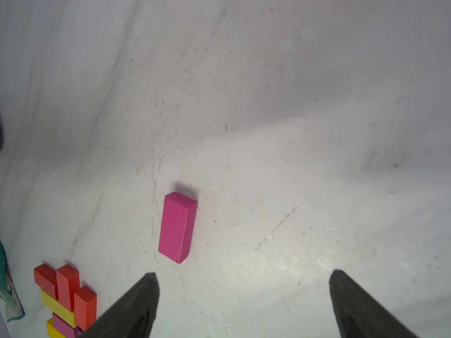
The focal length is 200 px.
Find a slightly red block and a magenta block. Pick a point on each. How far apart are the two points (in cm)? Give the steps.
Slightly red block: pixel (44, 274), depth ≈ 32.2 cm
Magenta block: pixel (180, 206), depth ≈ 18.1 cm
Difference across the image ≈ 29.7 cm
Depth difference = 32.2 - 18.1 = 14.1 cm
Straight-line distance = √(difference across the image² + depth difference²) = √(29.7² + 14.1²) = 32.9 cm
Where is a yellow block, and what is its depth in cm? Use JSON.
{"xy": [54, 306], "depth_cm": 32.4}
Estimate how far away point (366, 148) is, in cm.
13.1
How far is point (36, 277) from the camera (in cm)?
33.0
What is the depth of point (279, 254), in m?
0.168
